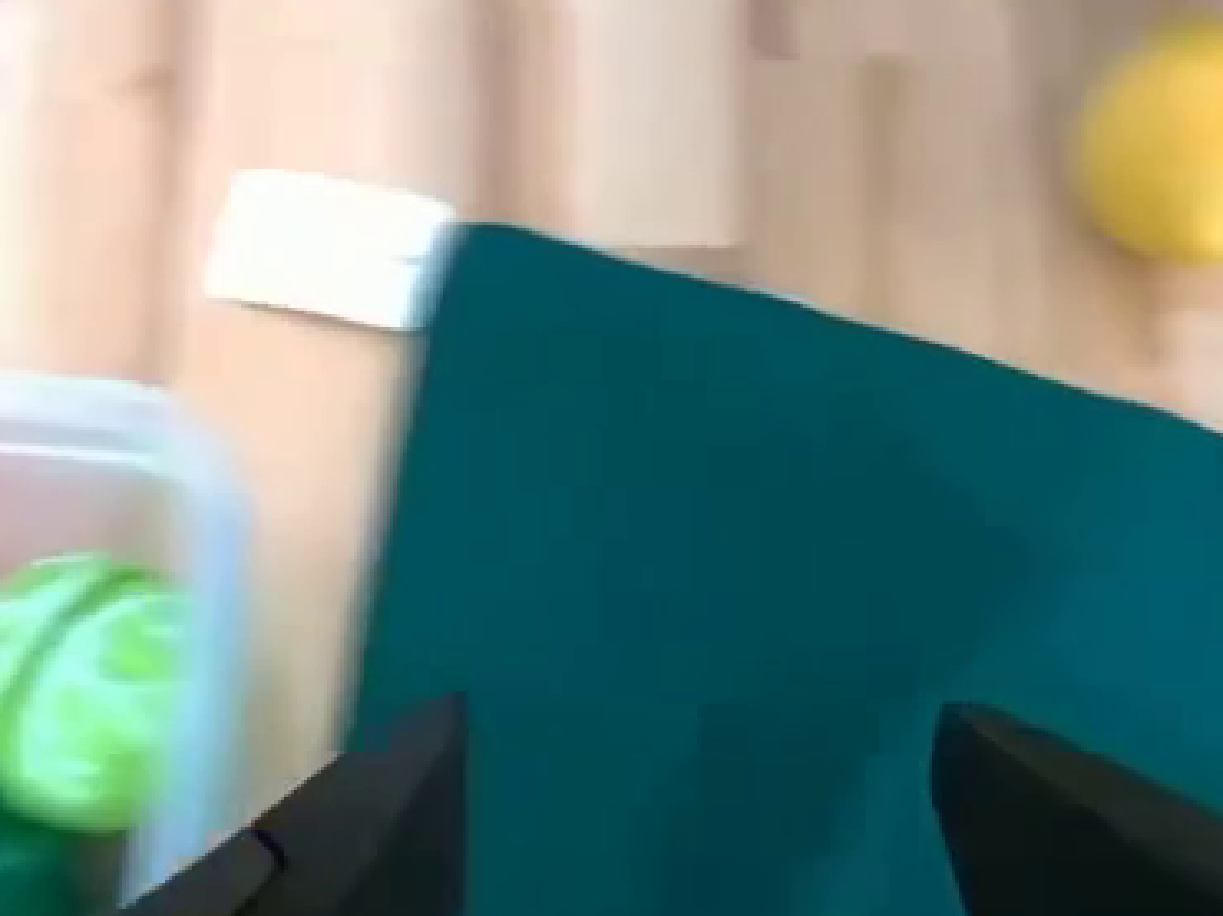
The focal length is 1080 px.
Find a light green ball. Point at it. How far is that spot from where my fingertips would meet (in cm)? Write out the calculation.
Where the fingertips would meet: pixel (697, 748), depth ≈ 10.9 cm
Light green ball: pixel (54, 672), depth ≈ 19.0 cm
Ahead = object depth − fingertip depth = 19.0 − 10.9 = 8.1 cm
Right of the fingertips ≈ -10.6 cm
Down from the fingertips ≈ 0.1 cm
Total distance = √(ahead² + right² + down²) = √(8.1² + (-10.6)² + 0.1²) = 13.3 cm
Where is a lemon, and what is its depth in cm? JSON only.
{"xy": [1191, 160], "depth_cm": 22.2}
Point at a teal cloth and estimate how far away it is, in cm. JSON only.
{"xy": [768, 524], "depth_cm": 23.4}
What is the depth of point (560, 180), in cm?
26.0
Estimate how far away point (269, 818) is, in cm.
7.7
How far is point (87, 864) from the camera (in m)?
0.206
